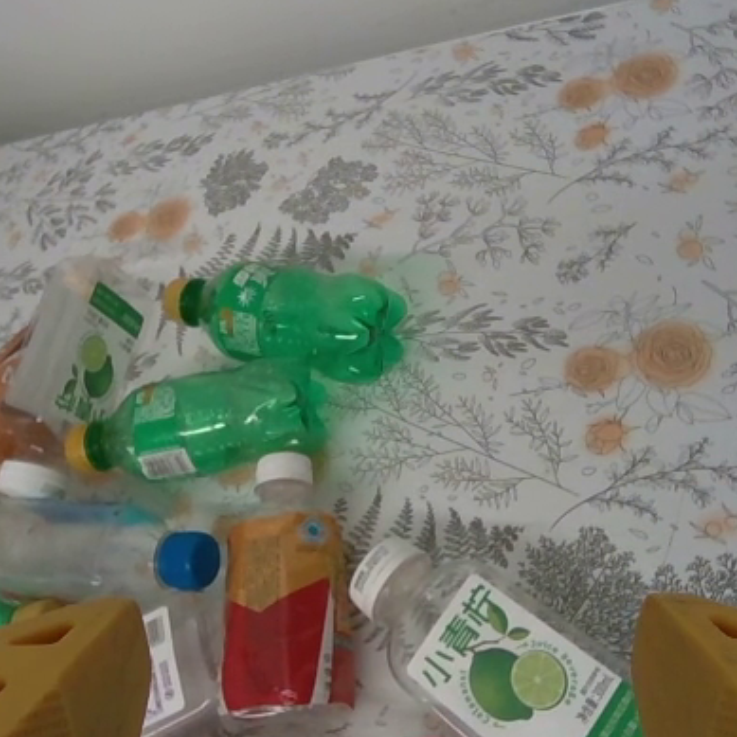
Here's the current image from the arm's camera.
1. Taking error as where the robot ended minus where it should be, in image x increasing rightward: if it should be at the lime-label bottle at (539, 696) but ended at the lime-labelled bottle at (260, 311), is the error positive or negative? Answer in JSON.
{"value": "negative"}
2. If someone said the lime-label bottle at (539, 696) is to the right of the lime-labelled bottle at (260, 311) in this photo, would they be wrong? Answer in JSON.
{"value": "no"}
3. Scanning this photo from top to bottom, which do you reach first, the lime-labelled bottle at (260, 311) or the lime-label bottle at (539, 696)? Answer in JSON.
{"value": "the lime-labelled bottle"}
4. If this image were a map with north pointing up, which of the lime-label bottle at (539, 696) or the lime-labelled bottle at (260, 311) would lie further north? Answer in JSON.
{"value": "the lime-labelled bottle"}
